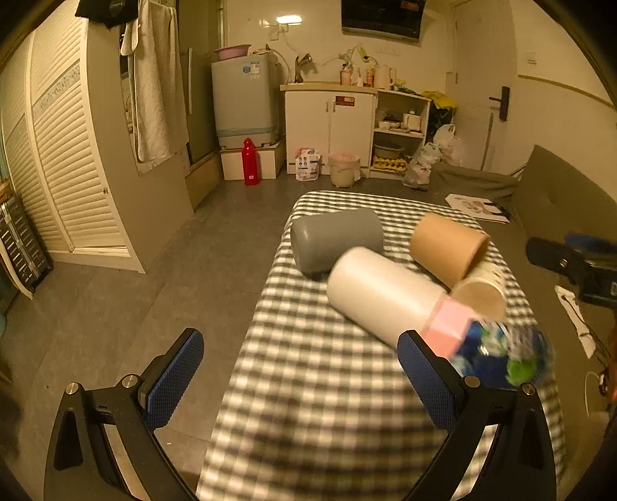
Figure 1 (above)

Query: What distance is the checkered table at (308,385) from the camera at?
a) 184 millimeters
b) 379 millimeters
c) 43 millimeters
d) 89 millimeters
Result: a) 184 millimeters
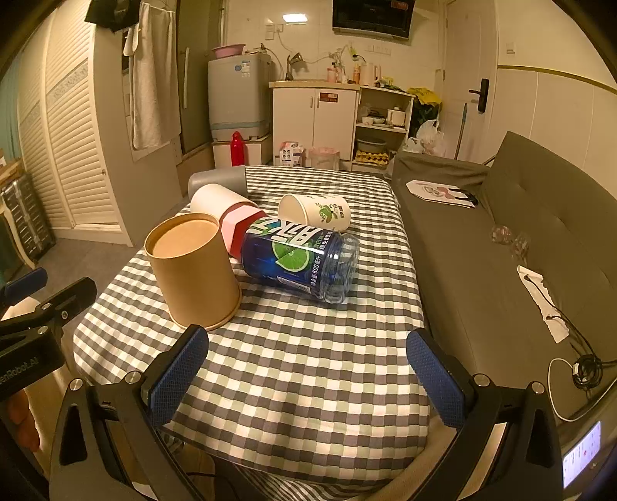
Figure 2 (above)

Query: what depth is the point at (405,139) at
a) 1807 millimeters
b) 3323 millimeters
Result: a) 1807 millimeters
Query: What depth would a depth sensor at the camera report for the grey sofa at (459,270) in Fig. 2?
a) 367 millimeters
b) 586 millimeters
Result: b) 586 millimeters
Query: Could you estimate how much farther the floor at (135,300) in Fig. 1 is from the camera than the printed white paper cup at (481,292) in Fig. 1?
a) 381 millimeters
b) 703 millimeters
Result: b) 703 millimeters
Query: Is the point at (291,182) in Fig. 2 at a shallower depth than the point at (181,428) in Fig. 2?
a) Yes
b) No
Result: b) No
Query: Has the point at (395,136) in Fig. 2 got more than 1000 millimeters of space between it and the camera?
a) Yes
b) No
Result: a) Yes
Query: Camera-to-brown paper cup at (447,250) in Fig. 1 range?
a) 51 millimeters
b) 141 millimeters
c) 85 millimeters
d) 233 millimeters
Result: d) 233 millimeters
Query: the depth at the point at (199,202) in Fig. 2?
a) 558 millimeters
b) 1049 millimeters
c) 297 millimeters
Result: c) 297 millimeters
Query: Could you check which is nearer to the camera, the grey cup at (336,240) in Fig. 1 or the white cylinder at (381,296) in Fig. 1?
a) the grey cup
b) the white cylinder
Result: b) the white cylinder
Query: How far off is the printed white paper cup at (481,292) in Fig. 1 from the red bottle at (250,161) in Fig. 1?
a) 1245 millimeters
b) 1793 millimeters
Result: b) 1793 millimeters
